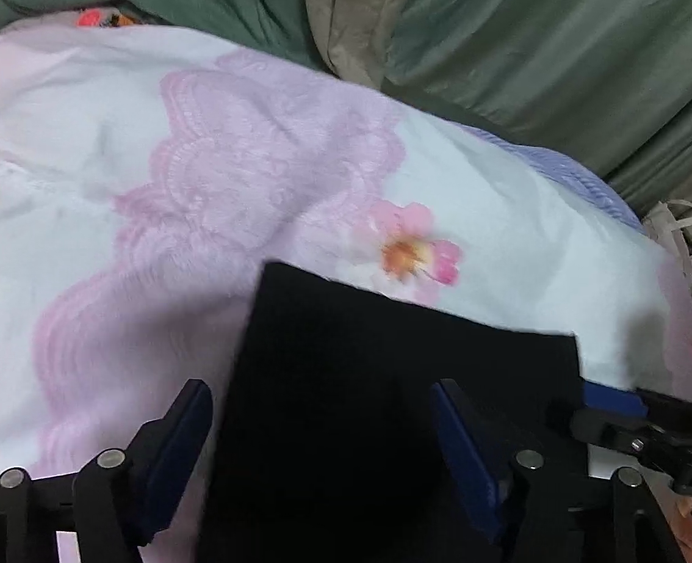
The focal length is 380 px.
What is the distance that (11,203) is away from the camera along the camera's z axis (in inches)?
3.85

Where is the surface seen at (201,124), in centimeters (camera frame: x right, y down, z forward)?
(-6.0, -6.7, 14.1)

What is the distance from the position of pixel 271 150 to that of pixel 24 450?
0.536 feet

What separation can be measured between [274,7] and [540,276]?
35.77 inches

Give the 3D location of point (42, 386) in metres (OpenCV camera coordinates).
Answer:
(-0.110, 0.038, 0.100)

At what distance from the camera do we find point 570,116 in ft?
2.825

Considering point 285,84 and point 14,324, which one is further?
point 285,84

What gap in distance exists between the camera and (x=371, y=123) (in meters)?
0.184

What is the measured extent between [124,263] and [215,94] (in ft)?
0.279

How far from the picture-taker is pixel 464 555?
4.89 inches

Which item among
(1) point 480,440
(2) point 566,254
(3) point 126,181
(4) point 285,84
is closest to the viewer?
(1) point 480,440

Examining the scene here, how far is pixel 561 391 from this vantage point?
17.2cm

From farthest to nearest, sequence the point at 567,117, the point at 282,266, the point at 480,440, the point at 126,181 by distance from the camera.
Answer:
1. the point at 567,117
2. the point at 282,266
3. the point at 126,181
4. the point at 480,440

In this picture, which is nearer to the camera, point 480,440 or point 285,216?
point 480,440

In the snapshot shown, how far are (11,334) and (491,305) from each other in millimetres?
215

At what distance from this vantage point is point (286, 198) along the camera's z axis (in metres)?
0.163

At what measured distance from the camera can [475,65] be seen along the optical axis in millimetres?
843

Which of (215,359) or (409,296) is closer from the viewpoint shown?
(215,359)

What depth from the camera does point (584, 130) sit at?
2.843 feet

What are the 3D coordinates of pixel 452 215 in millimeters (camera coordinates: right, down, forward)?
(55, -34, 185)

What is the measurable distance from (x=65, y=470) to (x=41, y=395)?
1.17 inches

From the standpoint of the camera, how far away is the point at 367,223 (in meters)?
0.176

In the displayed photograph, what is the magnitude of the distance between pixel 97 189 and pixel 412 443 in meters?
0.161
